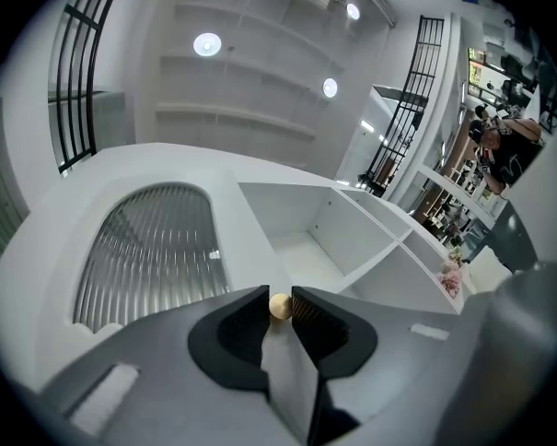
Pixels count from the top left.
Q: I'd like the distance from the camera to the spot at (321, 189).
A: 49.5 cm from the camera.
Q: Less than 21 cm from the camera: is that where the spot at (284, 185) is?
A: no
Q: Tell me if the small round wooden knob is nearer to the camera than 25 cm.
A: yes
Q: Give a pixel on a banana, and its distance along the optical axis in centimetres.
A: I can't answer that: there isn't a banana in the photo.
